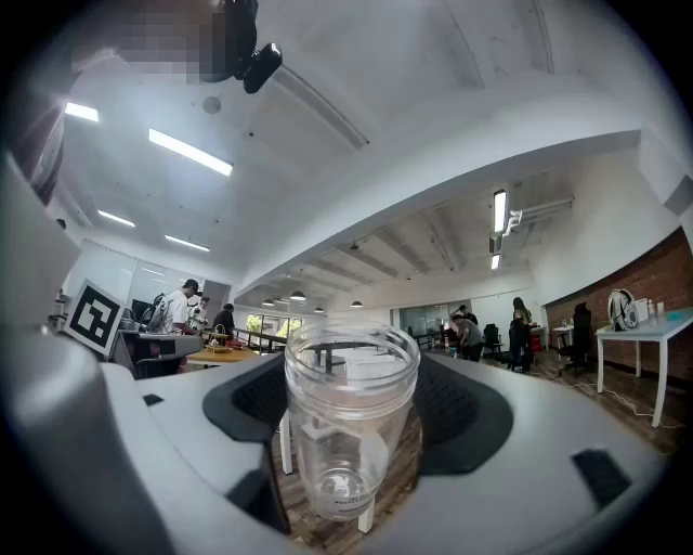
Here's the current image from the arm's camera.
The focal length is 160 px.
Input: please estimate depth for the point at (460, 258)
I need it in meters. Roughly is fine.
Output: 5.10 m
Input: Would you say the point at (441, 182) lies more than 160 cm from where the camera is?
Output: No
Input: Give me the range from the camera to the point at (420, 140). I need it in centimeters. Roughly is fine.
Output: 127 cm
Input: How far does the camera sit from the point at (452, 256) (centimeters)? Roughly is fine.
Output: 476 cm
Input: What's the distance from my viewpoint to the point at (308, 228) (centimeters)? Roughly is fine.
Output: 226 cm
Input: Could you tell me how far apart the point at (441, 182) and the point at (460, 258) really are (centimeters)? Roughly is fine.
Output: 510 cm
